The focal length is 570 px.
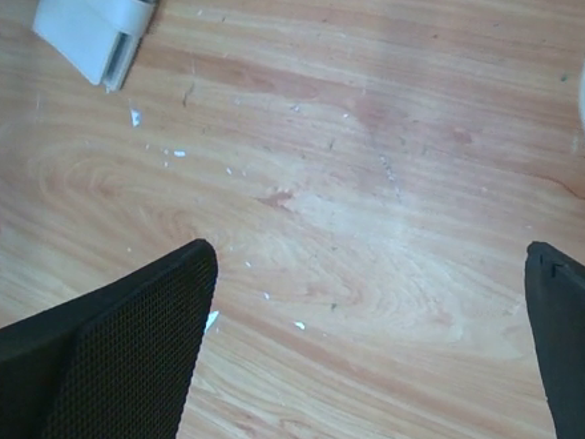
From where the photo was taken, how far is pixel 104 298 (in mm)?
108

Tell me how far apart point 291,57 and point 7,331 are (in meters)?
0.237

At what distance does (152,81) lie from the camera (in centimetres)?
36.2

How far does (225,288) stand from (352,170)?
11.3cm

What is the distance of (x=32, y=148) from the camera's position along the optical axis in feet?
1.429

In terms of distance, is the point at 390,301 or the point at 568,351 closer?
the point at 568,351

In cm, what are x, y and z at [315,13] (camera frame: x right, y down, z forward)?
(1.2, -10.7, 29.2)

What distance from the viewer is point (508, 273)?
257 mm

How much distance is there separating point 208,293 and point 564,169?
168 mm

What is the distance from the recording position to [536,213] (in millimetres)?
245

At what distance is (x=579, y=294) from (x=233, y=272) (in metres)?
0.265

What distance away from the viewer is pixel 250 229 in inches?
13.31

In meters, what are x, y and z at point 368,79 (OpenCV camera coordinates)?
(0.039, -0.070, 0.281)

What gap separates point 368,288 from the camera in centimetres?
30.0

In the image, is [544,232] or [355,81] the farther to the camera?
[355,81]

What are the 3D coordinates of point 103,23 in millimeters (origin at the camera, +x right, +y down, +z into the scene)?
(-112, -118, 358)

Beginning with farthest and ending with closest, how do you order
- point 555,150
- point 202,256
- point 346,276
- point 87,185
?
point 87,185
point 346,276
point 555,150
point 202,256

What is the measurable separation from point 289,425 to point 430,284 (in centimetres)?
12.8

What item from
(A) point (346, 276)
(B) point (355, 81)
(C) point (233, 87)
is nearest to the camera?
(B) point (355, 81)

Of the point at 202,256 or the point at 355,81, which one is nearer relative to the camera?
the point at 202,256

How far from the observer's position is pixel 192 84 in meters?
0.345

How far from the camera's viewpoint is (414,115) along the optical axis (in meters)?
0.271

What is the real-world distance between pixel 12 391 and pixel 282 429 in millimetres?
289
